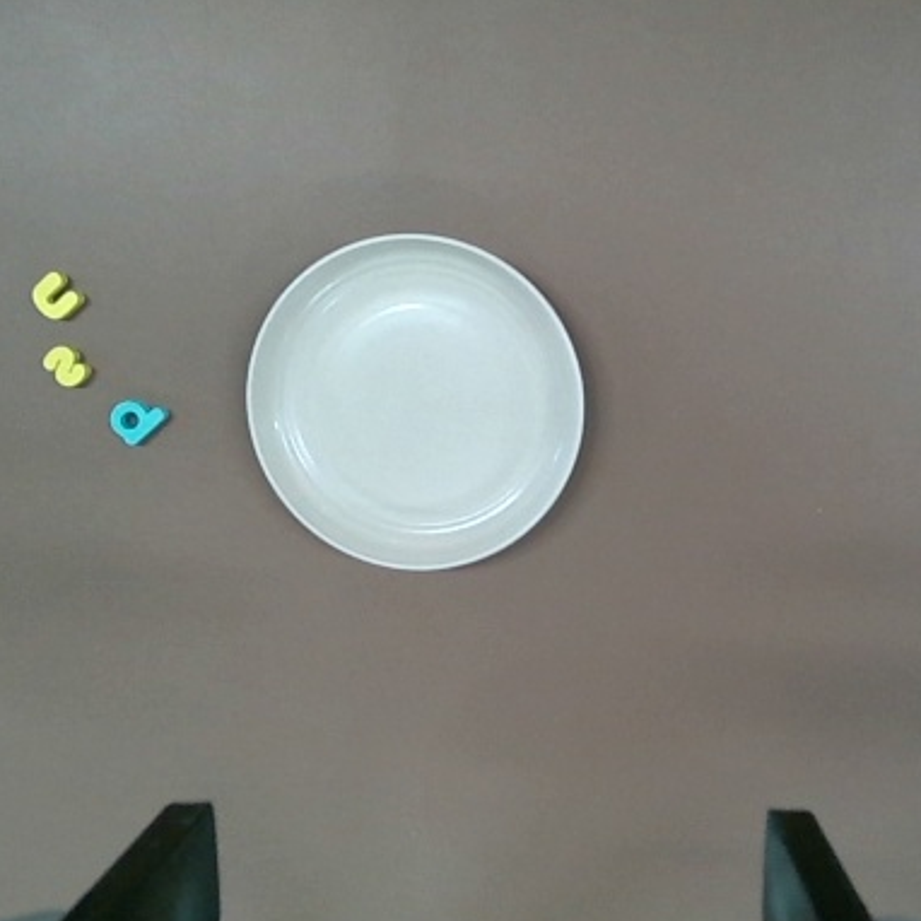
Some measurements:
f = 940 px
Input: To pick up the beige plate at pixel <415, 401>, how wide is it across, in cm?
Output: 19.9cm.
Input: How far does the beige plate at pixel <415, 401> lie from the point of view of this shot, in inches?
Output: 22.4in.
